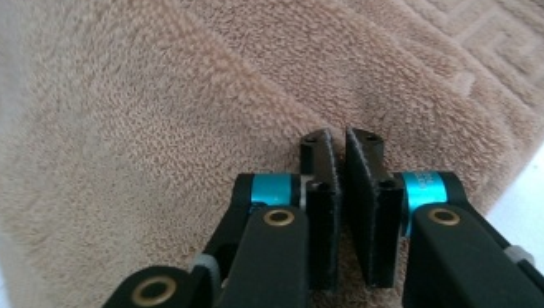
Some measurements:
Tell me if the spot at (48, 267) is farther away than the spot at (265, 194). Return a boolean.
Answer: true
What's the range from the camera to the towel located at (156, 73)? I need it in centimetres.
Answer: 13.5
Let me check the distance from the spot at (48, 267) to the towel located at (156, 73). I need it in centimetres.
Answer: 7.2
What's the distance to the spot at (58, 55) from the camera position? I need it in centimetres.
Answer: 14.7
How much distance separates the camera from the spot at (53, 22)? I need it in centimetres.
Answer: 14.8
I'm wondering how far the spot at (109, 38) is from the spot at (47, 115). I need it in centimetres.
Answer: 3.8
